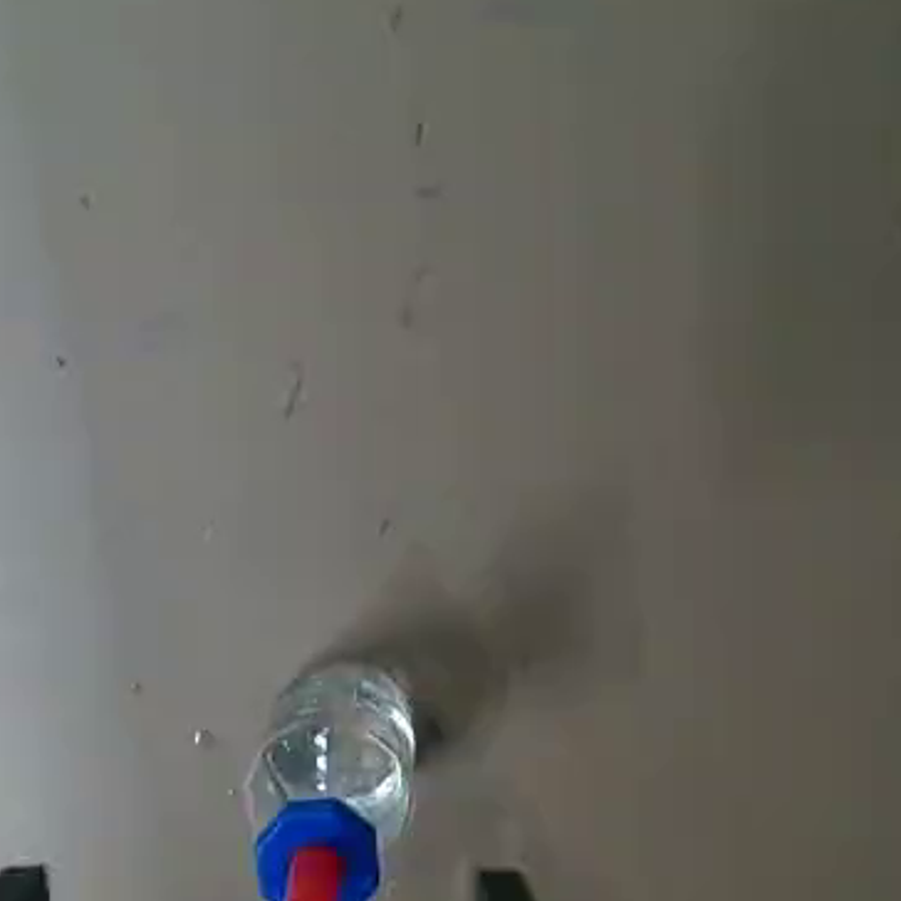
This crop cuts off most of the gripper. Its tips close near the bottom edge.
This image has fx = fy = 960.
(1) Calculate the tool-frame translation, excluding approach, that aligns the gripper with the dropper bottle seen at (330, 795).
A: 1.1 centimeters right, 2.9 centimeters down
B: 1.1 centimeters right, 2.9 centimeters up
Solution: A
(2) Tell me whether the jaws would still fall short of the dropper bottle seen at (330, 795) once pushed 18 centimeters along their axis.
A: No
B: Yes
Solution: A
